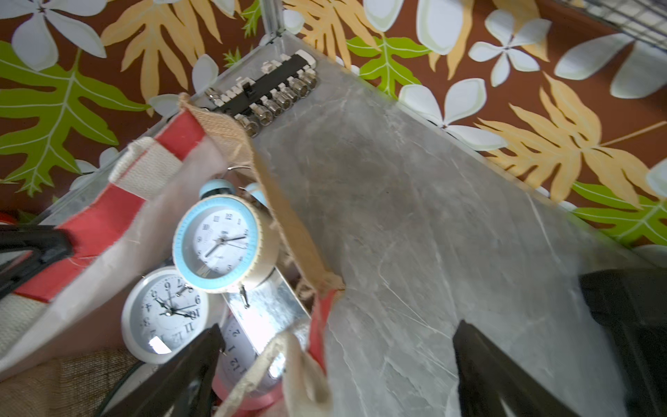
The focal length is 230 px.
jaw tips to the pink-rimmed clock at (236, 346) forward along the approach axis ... 4.0 inches.
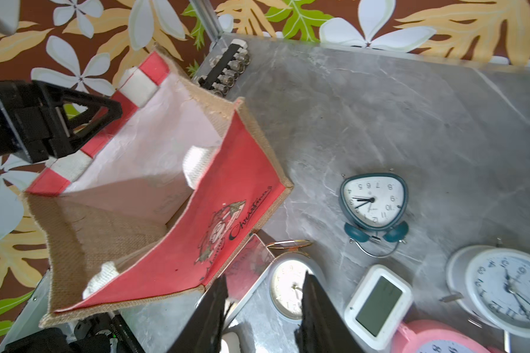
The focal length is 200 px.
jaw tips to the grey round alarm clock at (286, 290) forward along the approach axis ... 5.0 inches.
